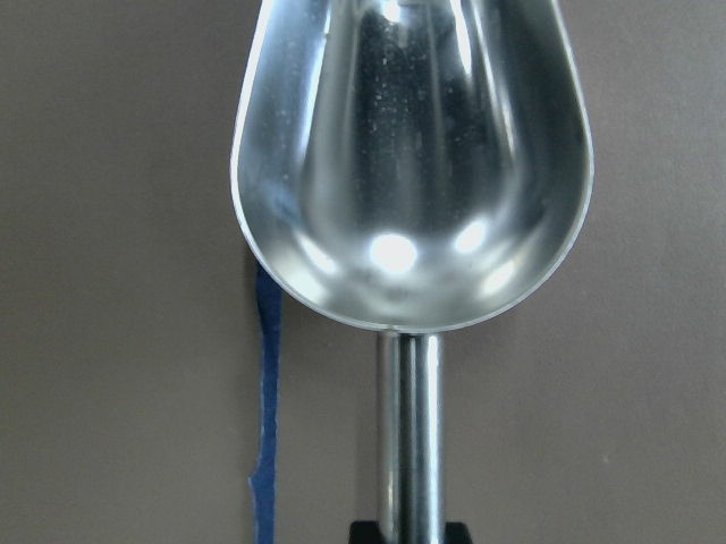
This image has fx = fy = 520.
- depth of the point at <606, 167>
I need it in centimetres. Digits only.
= 18.4
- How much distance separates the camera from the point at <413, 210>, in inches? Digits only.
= 6.1
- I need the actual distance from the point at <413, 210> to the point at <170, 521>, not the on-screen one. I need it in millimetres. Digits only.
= 145
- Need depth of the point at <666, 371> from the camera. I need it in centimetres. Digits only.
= 18.6
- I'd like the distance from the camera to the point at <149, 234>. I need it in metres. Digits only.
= 0.190
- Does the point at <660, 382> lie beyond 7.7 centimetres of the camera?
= yes
